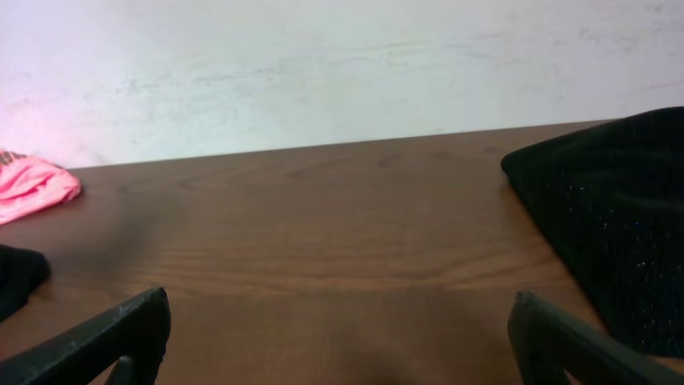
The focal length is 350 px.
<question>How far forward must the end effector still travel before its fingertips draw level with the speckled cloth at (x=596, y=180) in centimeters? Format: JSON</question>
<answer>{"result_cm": 22.9}</answer>
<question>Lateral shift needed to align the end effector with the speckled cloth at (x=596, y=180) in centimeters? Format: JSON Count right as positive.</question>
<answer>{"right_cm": 24.1}</answer>
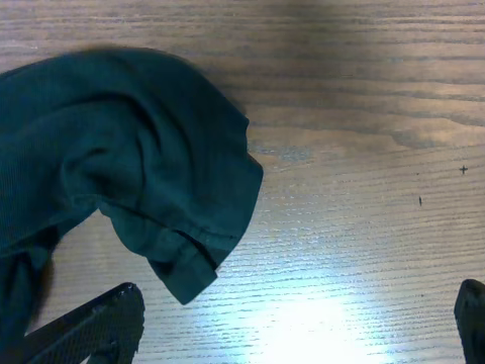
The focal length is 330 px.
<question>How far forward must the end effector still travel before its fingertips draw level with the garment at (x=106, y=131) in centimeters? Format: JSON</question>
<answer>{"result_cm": 10.7}</answer>
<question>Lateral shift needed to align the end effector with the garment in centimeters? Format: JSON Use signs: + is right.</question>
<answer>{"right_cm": -10.5}</answer>
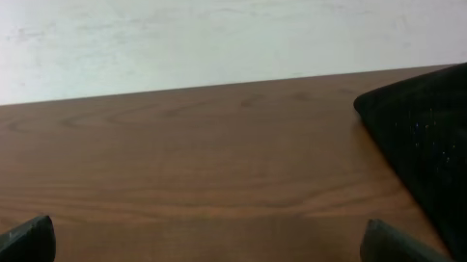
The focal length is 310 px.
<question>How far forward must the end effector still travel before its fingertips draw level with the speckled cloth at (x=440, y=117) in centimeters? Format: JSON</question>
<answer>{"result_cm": 23.2}</answer>
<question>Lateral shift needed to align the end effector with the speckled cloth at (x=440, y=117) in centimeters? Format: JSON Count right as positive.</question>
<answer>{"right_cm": 24.4}</answer>
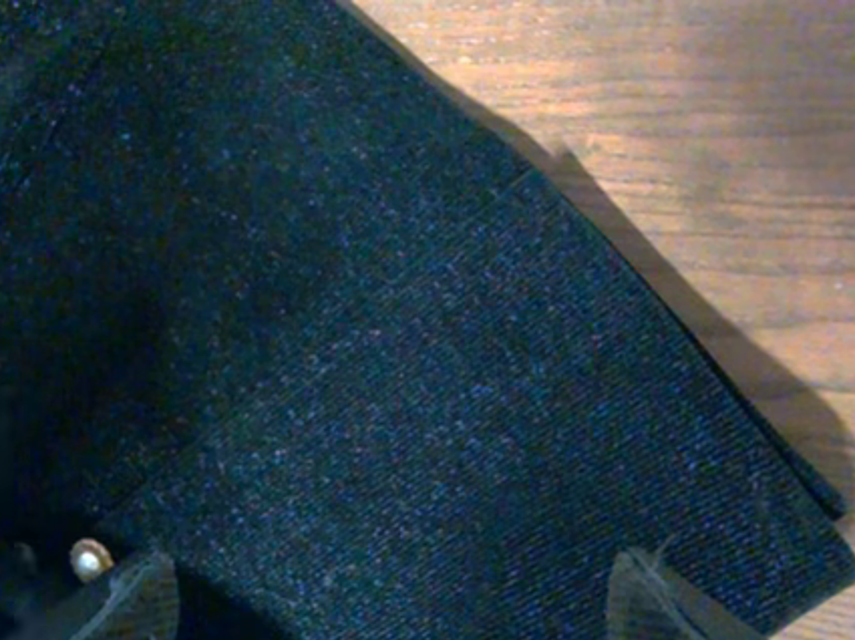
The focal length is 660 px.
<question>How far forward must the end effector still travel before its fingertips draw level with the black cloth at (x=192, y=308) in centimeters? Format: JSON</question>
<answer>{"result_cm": 20.5}</answer>
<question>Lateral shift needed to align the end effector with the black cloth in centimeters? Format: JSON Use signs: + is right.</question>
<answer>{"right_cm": -9.3}</answer>
